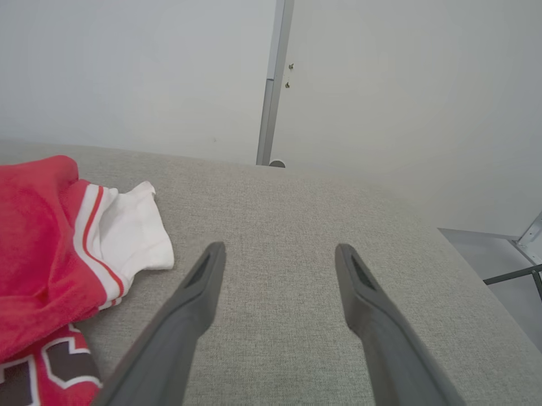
what is distance of the garment located at (0, 225) to the camera
Measure in centimeters. 16.1
Tell me how far into the scene the dark post located at (269, 102) sits, measured from the camera. Measure in centimeters. 59.3
Depth reading at the spot at pixel (408, 116), in centimeters? 64.7
